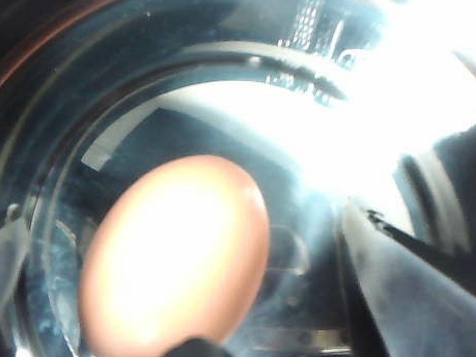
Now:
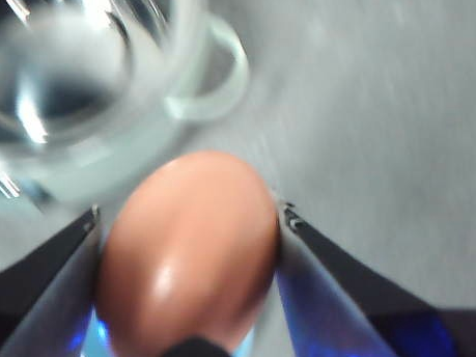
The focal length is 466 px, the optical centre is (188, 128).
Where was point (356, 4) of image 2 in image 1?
out of view
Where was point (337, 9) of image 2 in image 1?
out of view
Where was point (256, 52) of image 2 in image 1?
out of view
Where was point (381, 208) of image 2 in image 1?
out of view
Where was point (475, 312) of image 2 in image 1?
on the gripper
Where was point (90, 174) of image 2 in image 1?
out of view
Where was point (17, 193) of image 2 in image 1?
out of view
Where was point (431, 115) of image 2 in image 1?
out of view
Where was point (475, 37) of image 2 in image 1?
out of view
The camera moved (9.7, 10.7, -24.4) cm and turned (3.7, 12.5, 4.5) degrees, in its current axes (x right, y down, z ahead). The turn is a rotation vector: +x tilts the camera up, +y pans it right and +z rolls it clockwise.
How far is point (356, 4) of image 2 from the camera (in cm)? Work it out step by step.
In image 1: out of view, so can't triangulate
Depth: about 46.3 cm
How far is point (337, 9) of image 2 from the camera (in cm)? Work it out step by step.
In image 1: out of view, so can't triangulate
Depth: about 46.1 cm
